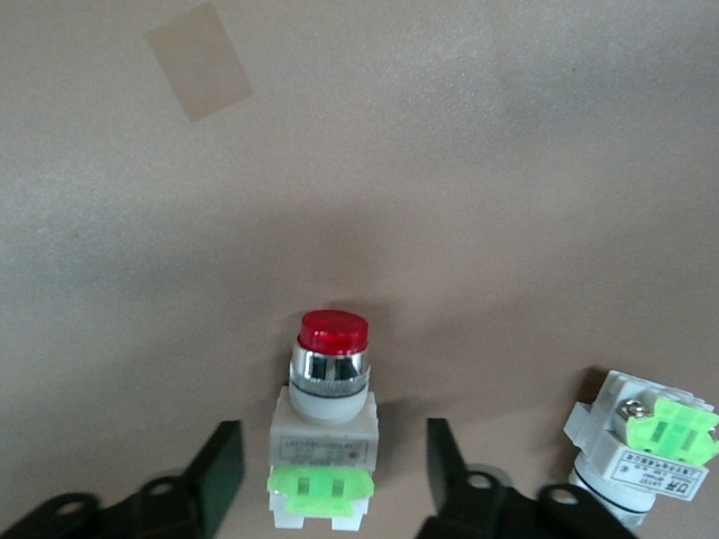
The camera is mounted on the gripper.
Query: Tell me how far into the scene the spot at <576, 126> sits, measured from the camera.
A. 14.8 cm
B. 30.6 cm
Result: A. 14.8 cm
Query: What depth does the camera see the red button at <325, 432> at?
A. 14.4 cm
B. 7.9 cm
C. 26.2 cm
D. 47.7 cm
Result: A. 14.4 cm
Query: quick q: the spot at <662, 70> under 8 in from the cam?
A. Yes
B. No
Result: A. Yes
